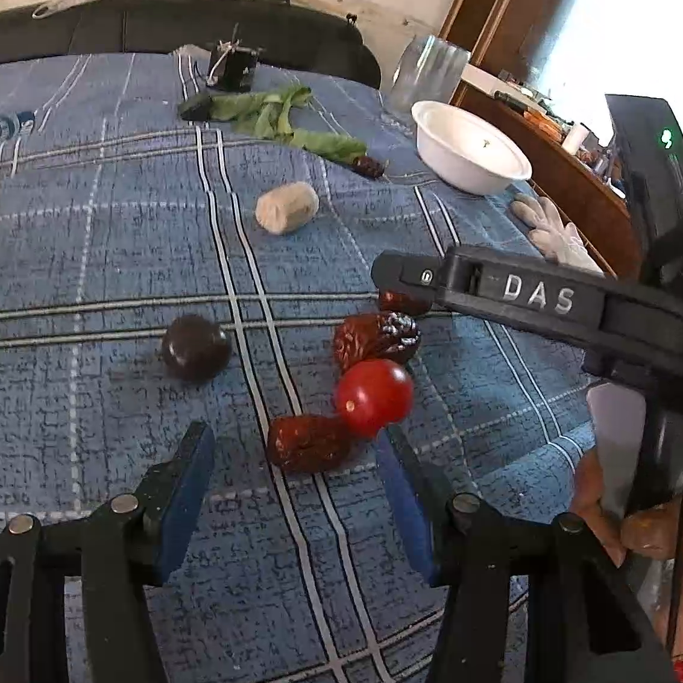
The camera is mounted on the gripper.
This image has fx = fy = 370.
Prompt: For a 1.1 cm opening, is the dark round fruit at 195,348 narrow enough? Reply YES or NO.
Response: NO.

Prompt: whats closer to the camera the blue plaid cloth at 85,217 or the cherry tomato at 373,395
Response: The cherry tomato.

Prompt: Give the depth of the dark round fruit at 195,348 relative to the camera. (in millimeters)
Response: About 132 mm.

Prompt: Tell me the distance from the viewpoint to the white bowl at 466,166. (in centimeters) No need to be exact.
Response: About 31 cm.

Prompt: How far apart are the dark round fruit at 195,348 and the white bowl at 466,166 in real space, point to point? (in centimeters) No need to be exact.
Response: About 31 cm.

